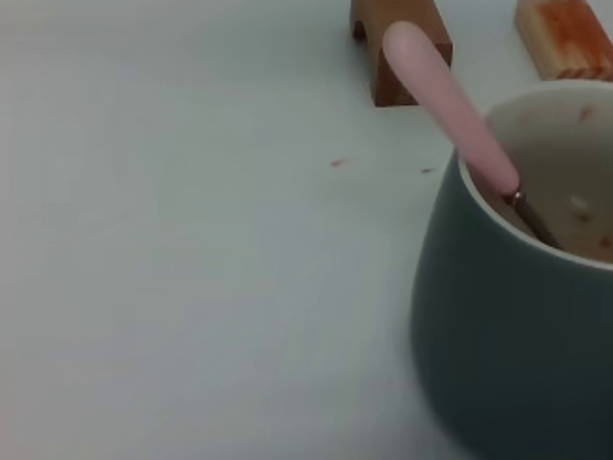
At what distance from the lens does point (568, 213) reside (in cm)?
35.0

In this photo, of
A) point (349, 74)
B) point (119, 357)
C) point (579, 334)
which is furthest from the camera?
point (349, 74)

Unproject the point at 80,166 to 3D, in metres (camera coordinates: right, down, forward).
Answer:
(-0.082, -0.023, 0.422)

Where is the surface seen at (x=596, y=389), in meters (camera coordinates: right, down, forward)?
(0.075, 0.041, 0.292)

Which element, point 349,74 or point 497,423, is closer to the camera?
point 497,423

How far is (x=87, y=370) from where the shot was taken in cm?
35.2

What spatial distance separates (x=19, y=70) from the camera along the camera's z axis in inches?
18.26

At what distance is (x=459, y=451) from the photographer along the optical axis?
1.096 feet

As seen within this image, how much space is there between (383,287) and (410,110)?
4.00 inches

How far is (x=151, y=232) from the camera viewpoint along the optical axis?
39.7 centimetres

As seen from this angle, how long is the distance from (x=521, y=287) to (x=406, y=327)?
8.5 centimetres

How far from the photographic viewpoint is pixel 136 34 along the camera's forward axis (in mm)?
486

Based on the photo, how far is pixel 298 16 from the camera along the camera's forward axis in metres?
0.504

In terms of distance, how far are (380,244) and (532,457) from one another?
0.345ft

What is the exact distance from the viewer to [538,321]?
0.289 m

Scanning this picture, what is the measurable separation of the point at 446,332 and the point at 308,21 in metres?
0.219

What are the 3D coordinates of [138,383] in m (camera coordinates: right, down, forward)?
(-0.050, 0.046, 0.349)

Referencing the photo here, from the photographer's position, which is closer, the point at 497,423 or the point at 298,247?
the point at 497,423

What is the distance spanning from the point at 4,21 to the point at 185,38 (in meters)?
0.075

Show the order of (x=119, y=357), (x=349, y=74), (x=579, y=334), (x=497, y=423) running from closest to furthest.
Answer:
(x=579, y=334) < (x=497, y=423) < (x=119, y=357) < (x=349, y=74)

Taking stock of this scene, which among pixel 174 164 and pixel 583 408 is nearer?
pixel 583 408

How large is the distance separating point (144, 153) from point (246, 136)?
39mm

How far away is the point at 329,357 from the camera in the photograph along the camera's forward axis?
35.9 centimetres
